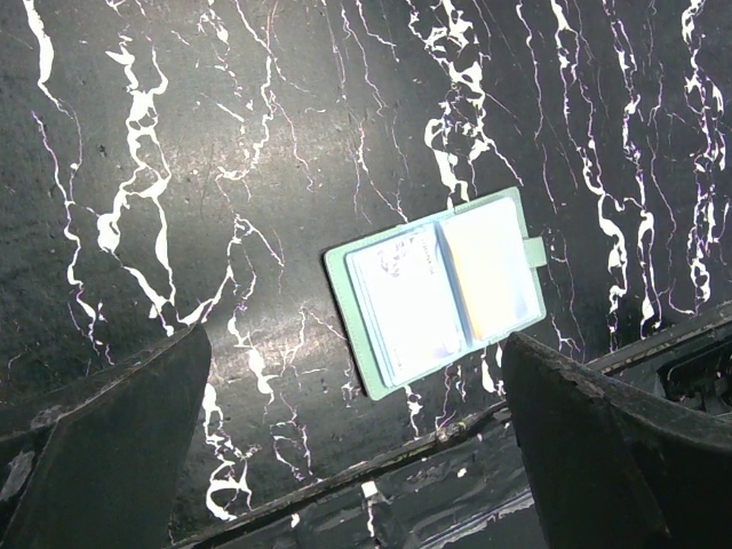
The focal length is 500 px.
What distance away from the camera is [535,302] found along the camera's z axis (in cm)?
37.4

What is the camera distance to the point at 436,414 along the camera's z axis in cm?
35.5

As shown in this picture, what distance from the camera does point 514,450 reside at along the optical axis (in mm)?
388

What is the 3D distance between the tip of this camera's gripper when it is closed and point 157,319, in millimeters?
172

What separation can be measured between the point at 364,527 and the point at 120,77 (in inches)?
12.59

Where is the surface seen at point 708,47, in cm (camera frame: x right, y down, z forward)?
(31.7, -21.0, 45.7)

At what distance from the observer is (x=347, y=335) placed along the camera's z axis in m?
0.324

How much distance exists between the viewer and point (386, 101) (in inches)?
12.94

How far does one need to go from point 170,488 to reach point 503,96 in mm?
343

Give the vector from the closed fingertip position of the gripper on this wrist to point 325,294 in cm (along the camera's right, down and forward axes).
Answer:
(-2.2, -0.6, 16.8)

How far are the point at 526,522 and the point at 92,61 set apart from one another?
43.1 cm

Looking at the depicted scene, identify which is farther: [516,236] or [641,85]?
[641,85]

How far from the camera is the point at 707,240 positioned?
18.44 inches

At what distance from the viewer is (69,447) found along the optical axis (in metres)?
0.078

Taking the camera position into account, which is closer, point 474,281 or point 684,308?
point 474,281

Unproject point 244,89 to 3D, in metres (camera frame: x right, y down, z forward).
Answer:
(-0.072, -0.109, 0.292)

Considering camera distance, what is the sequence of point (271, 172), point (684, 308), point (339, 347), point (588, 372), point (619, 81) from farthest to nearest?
point (684, 308) → point (619, 81) → point (339, 347) → point (271, 172) → point (588, 372)

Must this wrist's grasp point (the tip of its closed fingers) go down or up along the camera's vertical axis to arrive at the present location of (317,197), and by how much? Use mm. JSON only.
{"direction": "up", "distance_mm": 68}

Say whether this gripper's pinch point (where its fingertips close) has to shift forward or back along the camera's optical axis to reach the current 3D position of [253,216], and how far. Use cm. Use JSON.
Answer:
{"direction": "forward", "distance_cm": 14.8}

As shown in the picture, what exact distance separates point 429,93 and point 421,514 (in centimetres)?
29.9

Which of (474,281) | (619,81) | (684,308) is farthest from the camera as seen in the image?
(684,308)

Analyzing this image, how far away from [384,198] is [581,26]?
22.6 centimetres

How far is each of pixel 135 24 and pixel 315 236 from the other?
0.153 m

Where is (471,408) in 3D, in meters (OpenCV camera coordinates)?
(0.079, 0.100, 0.367)

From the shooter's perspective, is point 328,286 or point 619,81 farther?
point 619,81

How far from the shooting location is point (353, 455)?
1.082 feet

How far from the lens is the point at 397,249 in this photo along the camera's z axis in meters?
0.326
